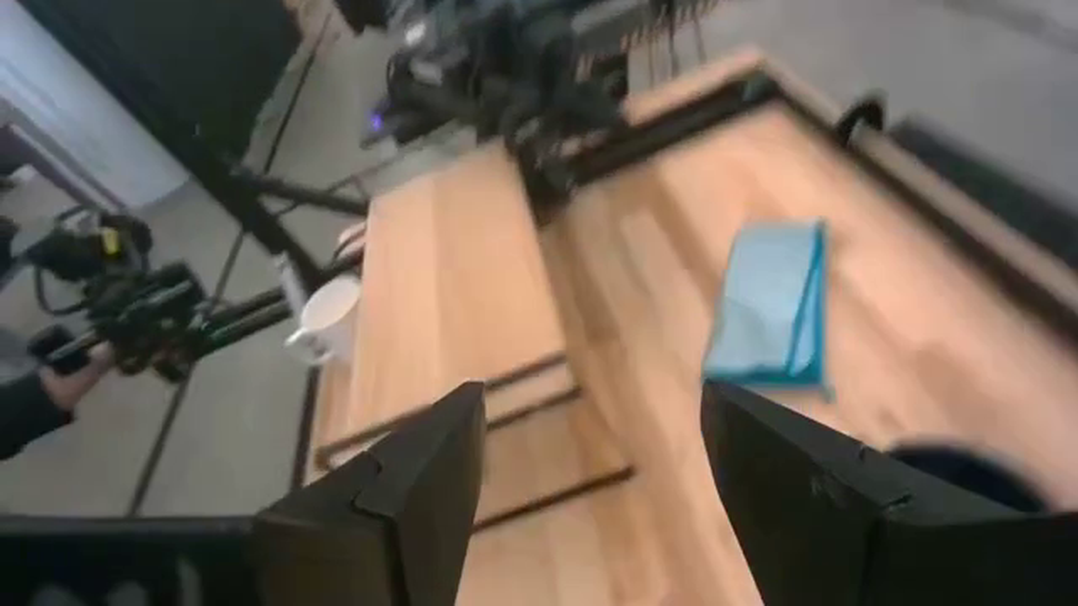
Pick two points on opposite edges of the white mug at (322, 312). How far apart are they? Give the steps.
True span ~ 10.9 cm
Endpoints: (316, 363), (327, 283)
Span in pixels = sqrt((327 - 316)**2 + (363 - 283)**2) = 81 px
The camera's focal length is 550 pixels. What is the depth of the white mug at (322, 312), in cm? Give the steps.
Depth = focal length * true span / span in pixels = 550 * 10.9 / 81 = 74.0 cm
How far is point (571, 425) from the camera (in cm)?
54.8
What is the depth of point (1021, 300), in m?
0.459
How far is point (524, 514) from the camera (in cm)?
50.4
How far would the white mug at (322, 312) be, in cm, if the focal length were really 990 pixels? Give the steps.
Depth = focal length * true span / span in pixels = 990 * 10.9 / 81 = 133.2 cm
